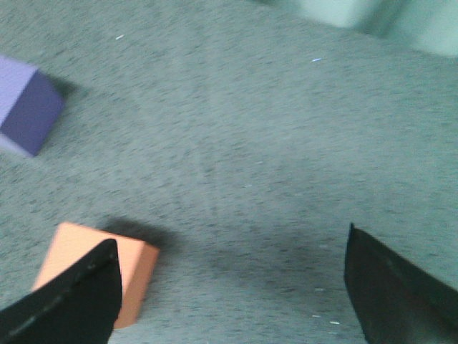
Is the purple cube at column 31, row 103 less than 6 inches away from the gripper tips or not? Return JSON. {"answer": false}
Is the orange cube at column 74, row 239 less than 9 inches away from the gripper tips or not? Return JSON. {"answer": true}
